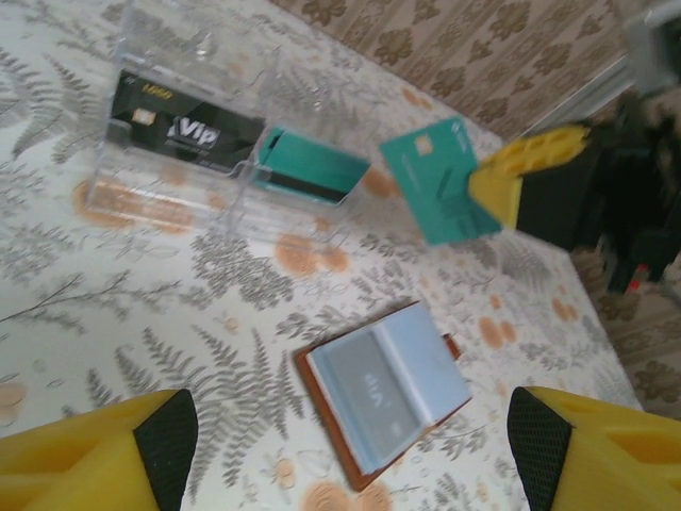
Q1. Determine the left-right offset of the teal credit card at (431,160) from the fingertips.
A1. 5.0cm to the right

Q2. Compute the x-y correction (gripper frame, no approach) needed to point the gripper at the black card at (160,119).
A2. 12.2cm to the left and 3.5cm up

Q3. how far up or down should you move the gripper, in its own frame, to line up on the teal credit card at (431,160)?
A3. 1.4cm up

